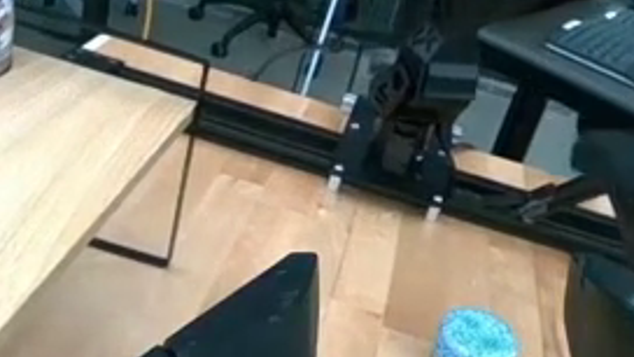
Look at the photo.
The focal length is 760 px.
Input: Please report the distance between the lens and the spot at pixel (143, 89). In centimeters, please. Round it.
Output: Approx. 55cm
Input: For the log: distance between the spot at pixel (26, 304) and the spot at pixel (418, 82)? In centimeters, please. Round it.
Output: Approx. 45cm
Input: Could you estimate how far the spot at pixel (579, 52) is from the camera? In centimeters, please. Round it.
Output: Approx. 117cm
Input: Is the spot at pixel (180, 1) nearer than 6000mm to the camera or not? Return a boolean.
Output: True
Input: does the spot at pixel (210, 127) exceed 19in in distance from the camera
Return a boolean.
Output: True
